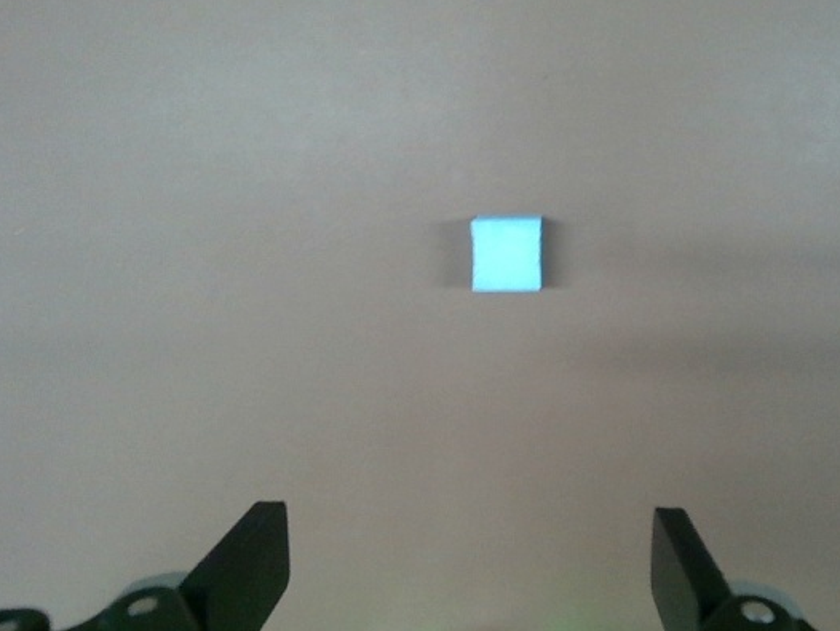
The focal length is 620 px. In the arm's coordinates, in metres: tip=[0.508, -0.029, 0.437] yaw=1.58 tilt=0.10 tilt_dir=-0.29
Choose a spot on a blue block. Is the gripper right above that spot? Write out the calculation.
Blue block: pixel (507, 242)
Where the gripper would land: (512, 289)
Offset right in the image: about -0.003 m
Offset up in the image: about 0.051 m
Image right, in the arm's axes = (cos(yaw), sin(yaw)) = (cos(1.58), sin(1.58)) = (-0.009, 1.000)
Image up, in the arm's axes = (-sin(yaw), cos(yaw)) = (-1.000, -0.009)
Move = offset right * image right + offset up * image up = -0.003 * (-0.009, 1.000) + 0.051 * (-1.000, -0.009) = (-0.051, -0.003) m
Goal = tip + move = (0.508, -0.029) + (-0.051, -0.003) = (0.457, -0.032) m
Length of the move = sqrt((-0.051)^2 + (-0.003)^2) = 0.051 m
Lined up (within 0.02 m)? 0.051 >= 0.02, so no
